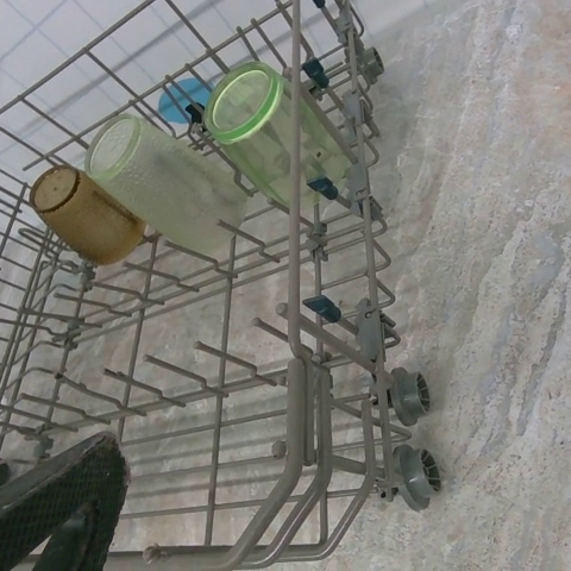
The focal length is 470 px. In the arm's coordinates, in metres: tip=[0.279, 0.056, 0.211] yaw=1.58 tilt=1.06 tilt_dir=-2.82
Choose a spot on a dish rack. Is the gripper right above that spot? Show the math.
Dish rack: at (158, 347)
Going straight down, the gripper lands at: (530, 517)
Error right in the picture ~ -0.322 m
Error up in the picture ~ 0.159 m
Picture right, in the arm's axes = (cos(yaw), sin(yaw)) = (cos(1.58), sin(1.58)) = (-0.009, 1.000)
Picture up, in the arm's axes = (-sin(yaw), cos(yaw)) = (-1.000, -0.009)
Move = error right * picture right + error up * picture up = -0.322 * (-0.009, 1.000) + 0.159 * (-1.000, -0.009) = (-0.156, -0.323) m
Target = tip + move = (0.279, 0.056) + (-0.156, -0.323) = (0.123, -0.267) m
Distance to move = sqrt((-0.156)**2 + (-0.323)**2) = 0.359 m
Lined up (within 0.02 m)? 0.359 >= 0.02, so no
